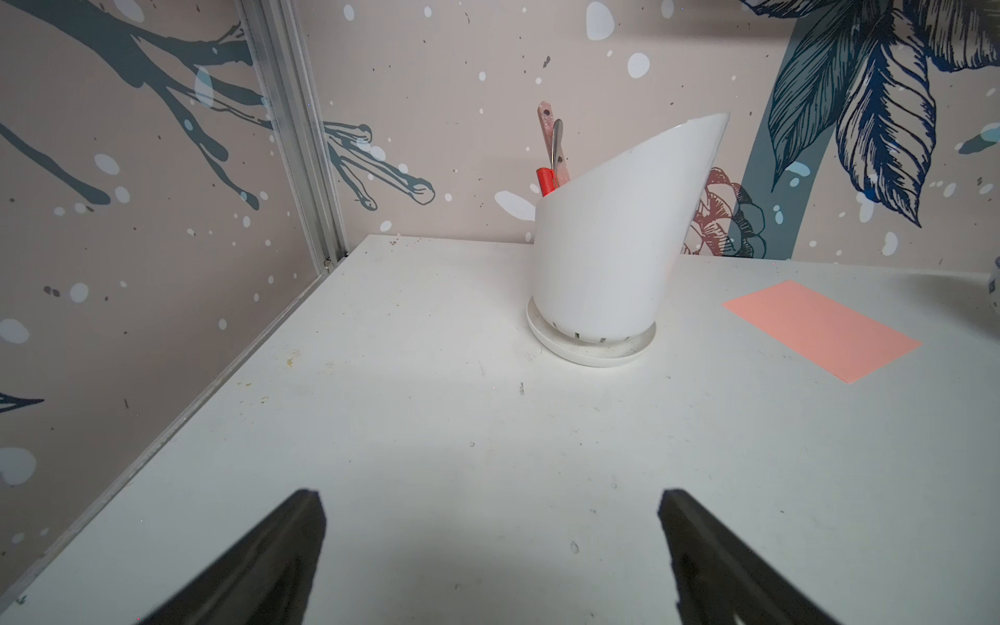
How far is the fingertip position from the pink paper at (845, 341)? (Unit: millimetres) 398 millimetres
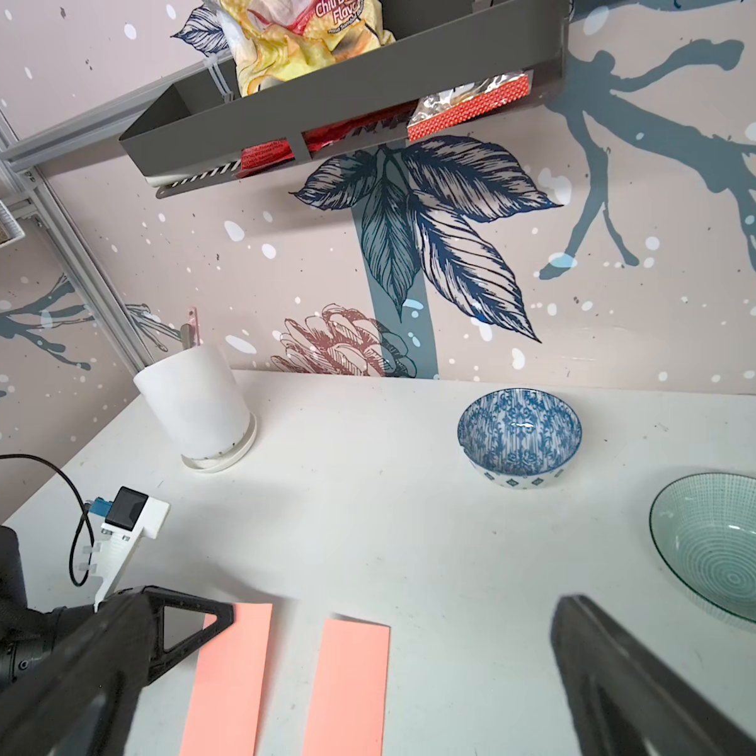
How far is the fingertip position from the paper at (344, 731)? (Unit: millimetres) 313 millimetres
